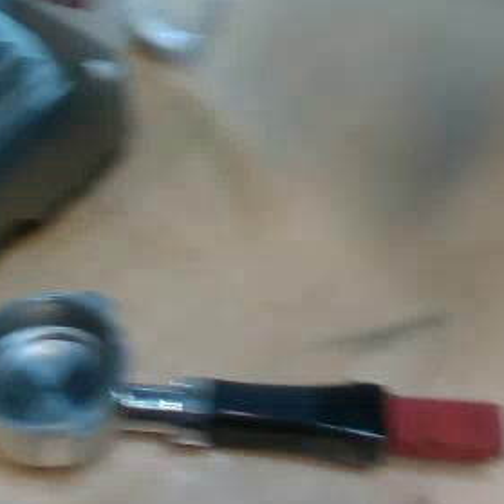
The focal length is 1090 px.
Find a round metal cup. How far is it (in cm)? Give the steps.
Position in the image: (46, 362)
Edge pixels: (20, 300), (78, 463)
Apparent size = √((78 - 20)² + (463 - 300)²) = 173 px
Real size ≈ 6.5 cm
Depth = focal length × real size / apparent size = 1090 × 6.5 / 173 = 41.0 cm
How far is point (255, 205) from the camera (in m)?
0.511
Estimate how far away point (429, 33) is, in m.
0.606
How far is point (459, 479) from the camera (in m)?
0.437
